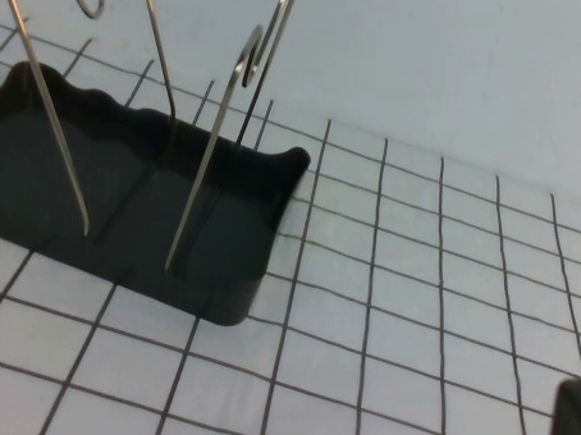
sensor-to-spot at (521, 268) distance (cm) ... 55.4
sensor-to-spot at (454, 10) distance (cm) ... 56.1
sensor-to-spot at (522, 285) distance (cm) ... 53.9
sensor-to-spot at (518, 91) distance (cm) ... 59.5
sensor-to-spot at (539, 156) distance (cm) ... 62.9
